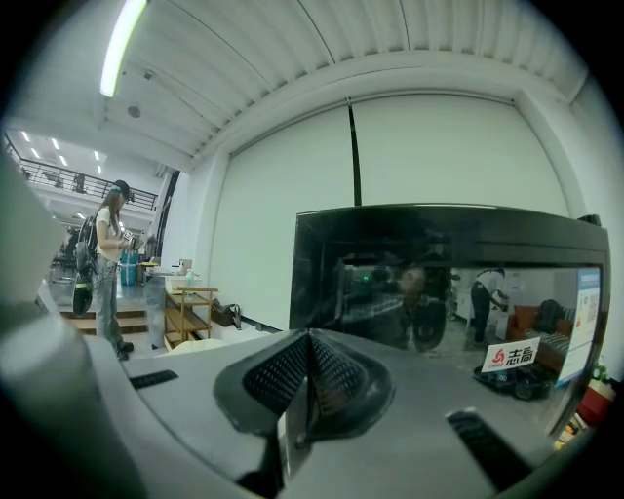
The range from the camera to the surface at (211,220) is 1598 millimeters.
From the viewpoint of this photo, the surface at (361,155) is 920 millimeters away.
Comparing the surface at (322,138) with the surface at (198,145), the object at greater depth is the surface at (198,145).
The distance from the camera to the surface at (214,324) is 1264 millimeters.
The real-world distance between the surface at (347,127) and the surface at (361,155) is approximately 332 millimeters.
A straight line from the surface at (322,138) to the surface at (316,186) would be 475 millimeters long.
A straight line from the surface at (214,324) to the surface at (211,220) would be 1204 millimeters long.
